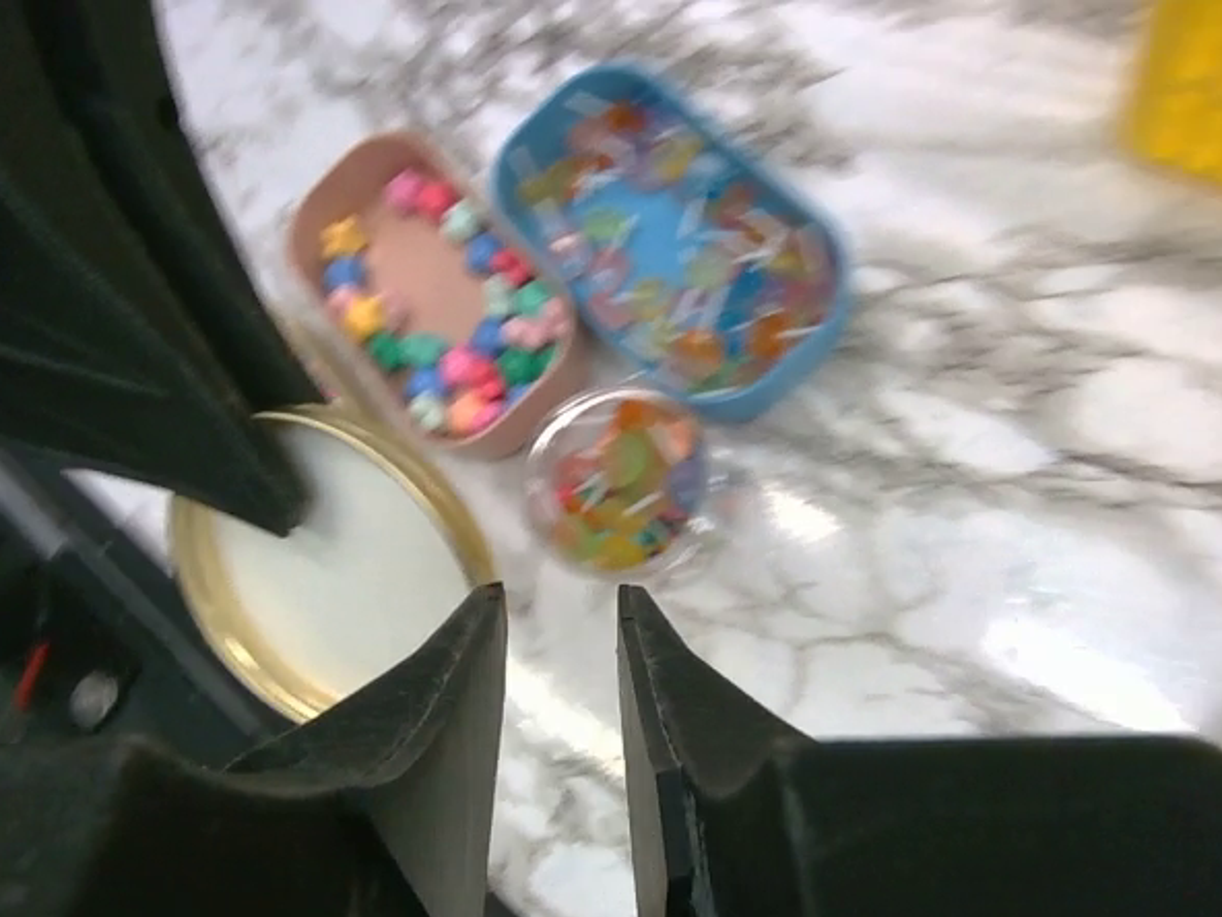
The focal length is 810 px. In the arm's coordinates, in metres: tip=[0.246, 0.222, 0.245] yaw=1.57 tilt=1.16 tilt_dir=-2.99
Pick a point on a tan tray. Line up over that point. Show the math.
Tan tray: at (415, 263)
Spot straight below the gripper: (750, 668)
Gap right in the picture ~ -0.172 m
Gap up in the picture ~ 0.226 m
Picture right, in the arm's axes = (cos(yaw), sin(yaw)) = (cos(1.57), sin(1.57)) = (0.001, 1.000)
Picture up, in the arm's axes = (-sin(yaw), cos(yaw)) = (-1.000, 0.001)
Move = gap right * picture right + gap up * picture up = -0.172 * (0.001, 1.000) + 0.226 * (-1.000, 0.001) = (-0.226, -0.172) m
Goal = tip + move = (0.246, 0.222) + (-0.226, -0.172) = (0.020, 0.050) m
Distance to move = sqrt((-0.226)**2 + (-0.172)**2) = 0.284 m
Lined up before the move (within 0.02 m)? 0.284 >= 0.02, so no
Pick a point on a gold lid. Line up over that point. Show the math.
Gold lid: at (265, 672)
Spot straight below the gripper: (750, 668)
Gap right in the picture ~ -0.092 m
Gap up in the picture ~ -0.009 m
Picture right, in the arm's axes = (cos(yaw), sin(yaw)) = (cos(1.57), sin(1.57)) = (0.001, 1.000)
Picture up, in the arm's axes = (-sin(yaw), cos(yaw)) = (-1.000, 0.001)
Move = gap right * picture right + gap up * picture up = -0.092 * (0.001, 1.000) + (-0.009) * (-1.000, 0.001) = (0.009, -0.092) m
Goal = tip + move = (0.246, 0.222) + (0.009, -0.092) = (0.255, 0.130) m
Distance to move = sqrt(0.009**2 + (-0.092)**2) = 0.092 m
Lined up before the move (within 0.02 m)? 0.092 >= 0.02, so no
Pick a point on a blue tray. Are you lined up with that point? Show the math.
Blue tray: at (636, 238)
Spot straight below the gripper: (750, 668)
Gap right in the picture ~ -0.042 m
Gap up in the picture ~ 0.213 m
Picture right, in the arm's axes = (cos(yaw), sin(yaw)) = (cos(1.57), sin(1.57)) = (0.001, 1.000)
Picture up, in the arm's axes = (-sin(yaw), cos(yaw)) = (-1.000, 0.001)
Move = gap right * picture right + gap up * picture up = -0.042 * (0.001, 1.000) + 0.213 * (-1.000, 0.001) = (-0.213, -0.042) m
Goal = tip + move = (0.246, 0.222) + (-0.213, -0.042) = (0.033, 0.180) m
Distance to move = sqrt((-0.213)**2 + (-0.042)**2) = 0.217 m
Lined up (within 0.02 m)? 0.217 >= 0.02, so no
